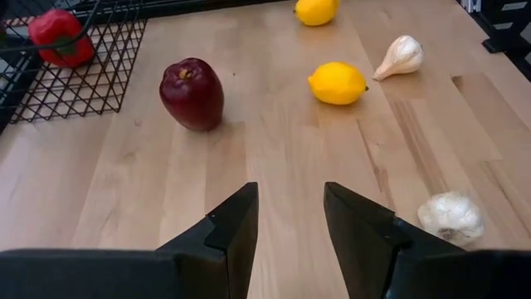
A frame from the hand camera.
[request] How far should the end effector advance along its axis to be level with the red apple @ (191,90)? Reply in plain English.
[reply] Counting only the direction the gripper points, the red apple @ (191,90) is ahead of the jaw tips by 7.7 inches.
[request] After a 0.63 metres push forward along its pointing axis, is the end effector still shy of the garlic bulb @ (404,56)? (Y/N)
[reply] N
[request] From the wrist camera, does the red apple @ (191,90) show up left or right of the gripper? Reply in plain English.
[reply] Aligning the TCP with the red apple @ (191,90) requires a shift to the left.
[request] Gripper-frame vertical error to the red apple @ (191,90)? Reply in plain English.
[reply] For the arm to point straight at the red apple @ (191,90), its up/down shift in the gripper's own frame is 0.8 inches up.
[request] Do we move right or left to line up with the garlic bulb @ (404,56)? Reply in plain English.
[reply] To reach the garlic bulb @ (404,56), the hand has to go right.
